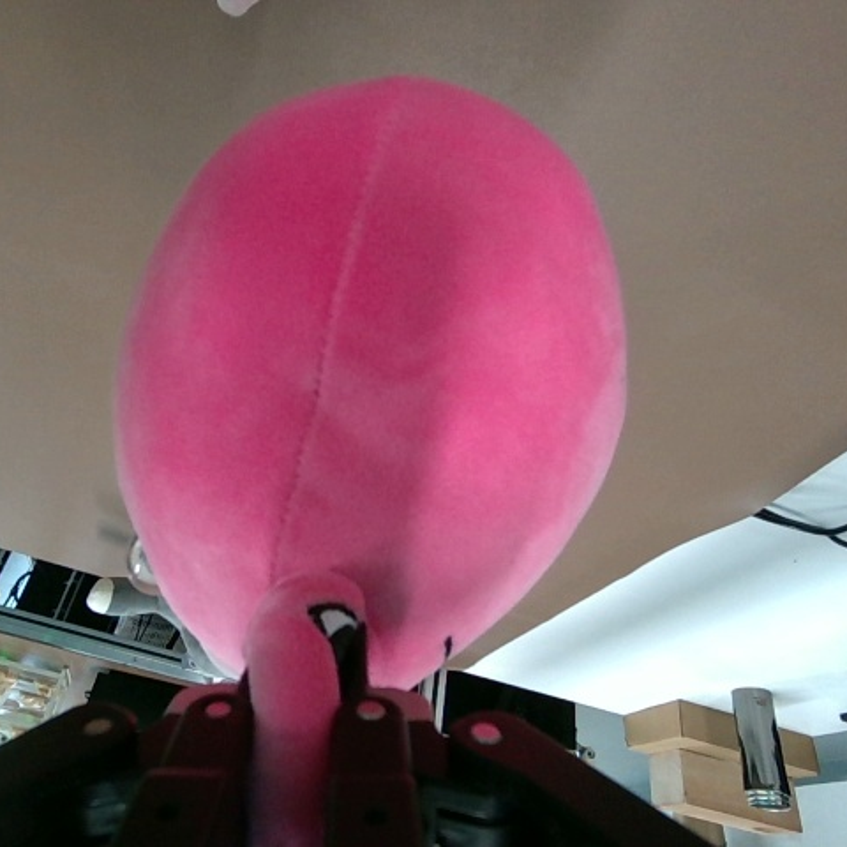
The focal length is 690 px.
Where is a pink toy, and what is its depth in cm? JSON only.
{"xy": [373, 374], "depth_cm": 14.7}
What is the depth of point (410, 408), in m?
0.15
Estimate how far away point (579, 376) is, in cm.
16.5
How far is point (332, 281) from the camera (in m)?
0.15
